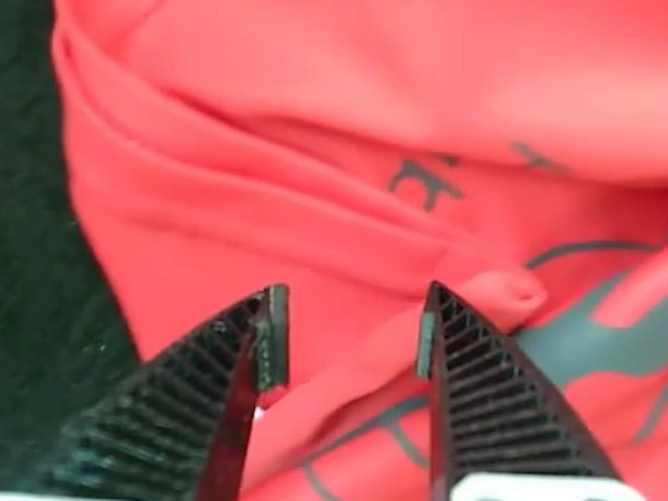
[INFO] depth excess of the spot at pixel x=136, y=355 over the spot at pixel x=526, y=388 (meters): 0.080
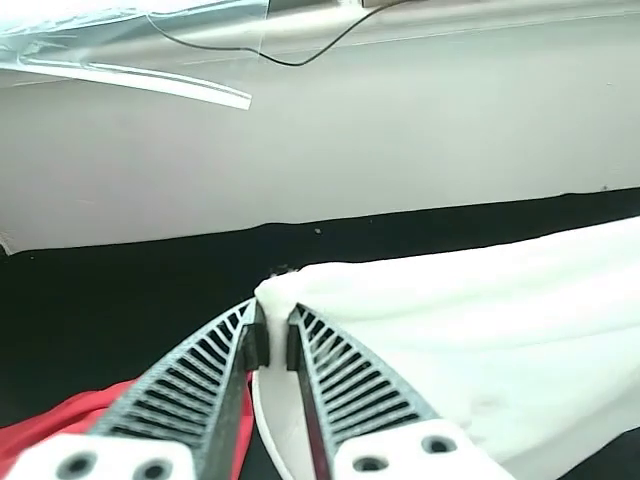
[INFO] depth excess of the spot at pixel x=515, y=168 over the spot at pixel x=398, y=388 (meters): 0.449
